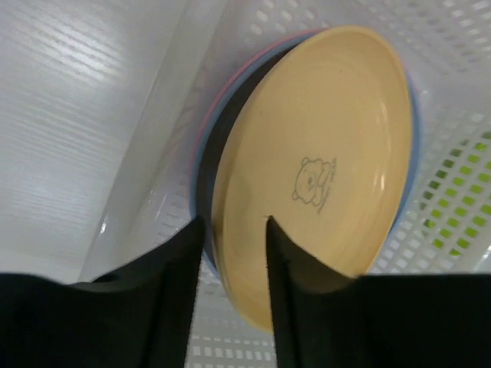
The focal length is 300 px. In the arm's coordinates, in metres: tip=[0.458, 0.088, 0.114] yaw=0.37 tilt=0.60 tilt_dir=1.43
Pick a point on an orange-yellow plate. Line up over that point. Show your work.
Orange-yellow plate: at (317, 149)
Going straight down, the gripper lands at: (222, 203)
Gap right in the image ≈ 0.076 m
Gap up in the image ≈ 0.019 m
Image right, in the arm's axes = (cos(yaw), sin(yaw)) = (cos(0.37), sin(0.37)) = (0.932, 0.362)
Image up, in the arm's axes = (-sin(yaw), cos(yaw)) = (-0.362, 0.932)
Move = gap right × image right + gap up × image up = 0.076 × (0.932, 0.362) + 0.019 × (-0.362, 0.932) = (0.064, 0.045) m
Target = tip + move = (0.458, 0.088) + (0.064, 0.045) = (0.522, 0.133) m
Distance to move = √(0.064² + 0.045²) = 0.078 m
Lined up before moving (within 0.02 m)? 0.078 ≥ 0.02, so no
